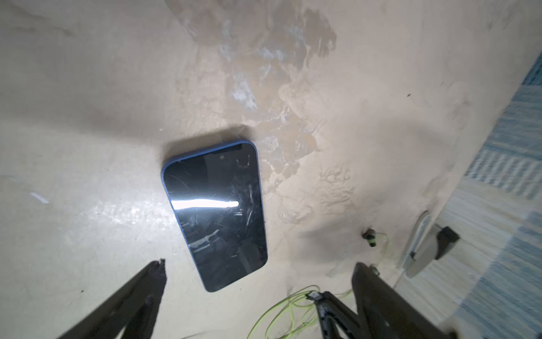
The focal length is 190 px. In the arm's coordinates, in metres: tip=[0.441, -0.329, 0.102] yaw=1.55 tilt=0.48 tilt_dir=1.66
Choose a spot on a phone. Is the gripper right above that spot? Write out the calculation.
Phone: pixel (209, 178)
Spot straight below the gripper: (223, 199)
Offset right in the picture ≈ -0.008 m
Offset up in the picture ≈ 0.020 m
Picture right, in the arm's axes = (cos(yaw), sin(yaw)) = (cos(1.55), sin(1.55)) = (0.021, 1.000)
Picture up, in the arm's axes = (-sin(yaw), cos(yaw)) = (-1.000, 0.021)
Move = offset right × picture right + offset up × picture up = -0.008 × (0.021, 1.000) + 0.020 × (-1.000, 0.021) = (-0.020, -0.008) m
New position = tip + move = (0.441, -0.329) + (-0.020, -0.008) = (0.421, -0.337) m
Distance to move = √((-0.020)² + (-0.008)²) = 0.022 m
Lined up (within 0.02 m)? 0.022 ≥ 0.02, so no
